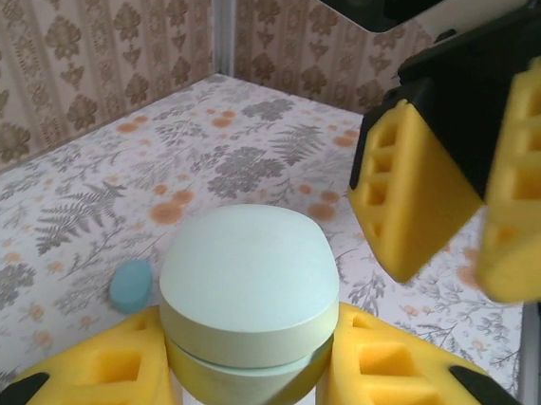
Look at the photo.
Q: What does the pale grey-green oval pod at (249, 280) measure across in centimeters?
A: About 3.6 centimetres.
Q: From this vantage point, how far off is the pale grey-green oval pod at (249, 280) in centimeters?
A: About 7.3 centimetres.
